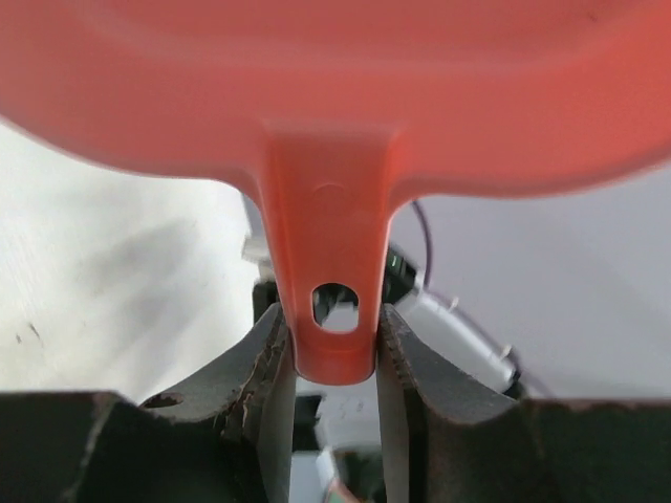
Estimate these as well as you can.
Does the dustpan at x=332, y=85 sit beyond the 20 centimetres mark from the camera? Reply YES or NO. NO
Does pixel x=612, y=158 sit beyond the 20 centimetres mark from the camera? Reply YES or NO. NO
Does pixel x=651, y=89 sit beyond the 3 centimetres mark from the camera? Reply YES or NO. YES
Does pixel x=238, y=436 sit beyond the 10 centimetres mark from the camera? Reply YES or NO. NO
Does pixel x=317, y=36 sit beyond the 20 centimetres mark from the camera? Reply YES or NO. NO
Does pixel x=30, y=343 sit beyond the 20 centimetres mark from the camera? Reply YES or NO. YES
